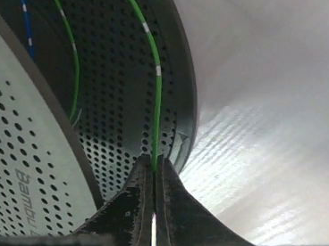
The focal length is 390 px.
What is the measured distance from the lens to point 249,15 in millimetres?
123

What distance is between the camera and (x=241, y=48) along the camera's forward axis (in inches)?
5.14

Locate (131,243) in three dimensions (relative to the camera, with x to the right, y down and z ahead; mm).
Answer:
(-6, 22, 72)

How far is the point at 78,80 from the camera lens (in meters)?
0.162

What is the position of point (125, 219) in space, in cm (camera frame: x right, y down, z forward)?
(-0.9, 2.2, 8.7)

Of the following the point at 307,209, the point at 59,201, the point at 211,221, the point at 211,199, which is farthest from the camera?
the point at 211,199

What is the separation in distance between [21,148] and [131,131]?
64 millimetres

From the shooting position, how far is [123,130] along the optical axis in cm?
16.5

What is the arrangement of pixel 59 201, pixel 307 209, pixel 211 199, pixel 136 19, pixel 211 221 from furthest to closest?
1. pixel 211 199
2. pixel 307 209
3. pixel 136 19
4. pixel 59 201
5. pixel 211 221

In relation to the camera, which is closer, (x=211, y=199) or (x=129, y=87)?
(x=129, y=87)

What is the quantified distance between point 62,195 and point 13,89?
3.5 centimetres

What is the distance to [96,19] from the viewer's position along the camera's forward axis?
0.467 feet

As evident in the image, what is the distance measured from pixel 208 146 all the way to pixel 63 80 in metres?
0.068

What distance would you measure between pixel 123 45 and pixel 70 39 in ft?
0.084

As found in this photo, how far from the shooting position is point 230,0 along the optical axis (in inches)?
4.84

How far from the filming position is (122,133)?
16.6 cm

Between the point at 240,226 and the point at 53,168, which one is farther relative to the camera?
the point at 240,226

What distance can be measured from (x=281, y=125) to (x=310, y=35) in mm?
36

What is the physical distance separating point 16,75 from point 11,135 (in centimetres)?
2.3

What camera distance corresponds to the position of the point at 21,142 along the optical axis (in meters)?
0.103

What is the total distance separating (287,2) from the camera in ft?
0.377

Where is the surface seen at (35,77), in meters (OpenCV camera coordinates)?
(-0.029, -0.010, 0.087)

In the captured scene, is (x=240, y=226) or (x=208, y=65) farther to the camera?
(x=240, y=226)
